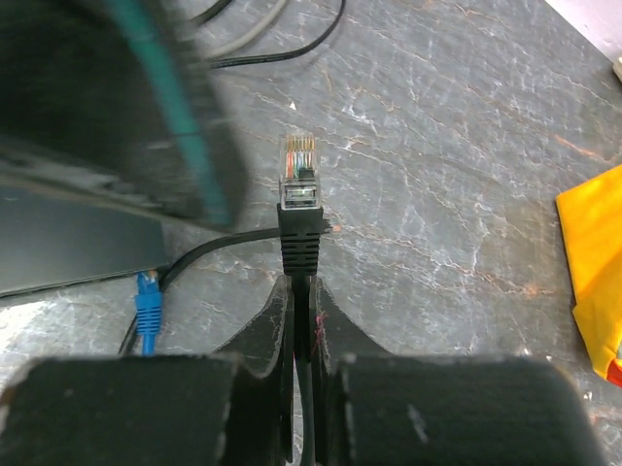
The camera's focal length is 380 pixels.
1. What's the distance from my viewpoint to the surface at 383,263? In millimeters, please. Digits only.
275
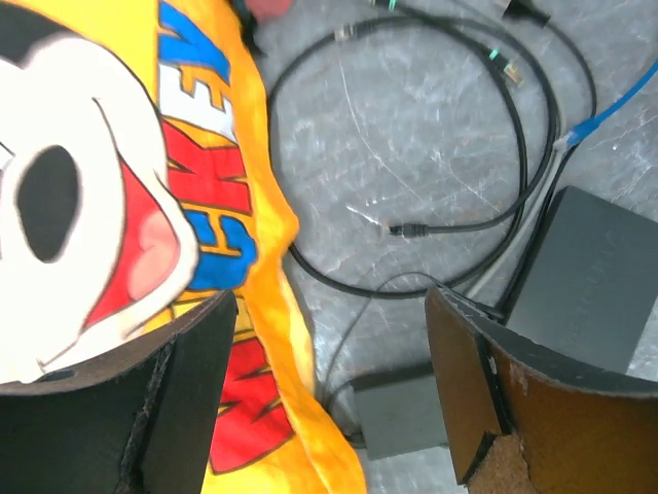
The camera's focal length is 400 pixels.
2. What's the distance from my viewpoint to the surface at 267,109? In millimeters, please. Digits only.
410
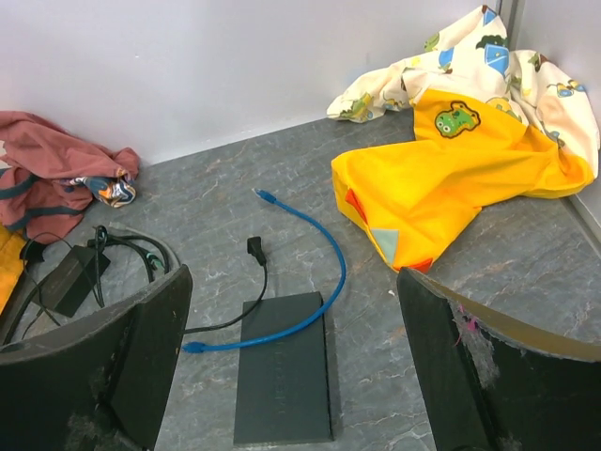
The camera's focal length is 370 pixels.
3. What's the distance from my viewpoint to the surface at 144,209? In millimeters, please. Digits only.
667
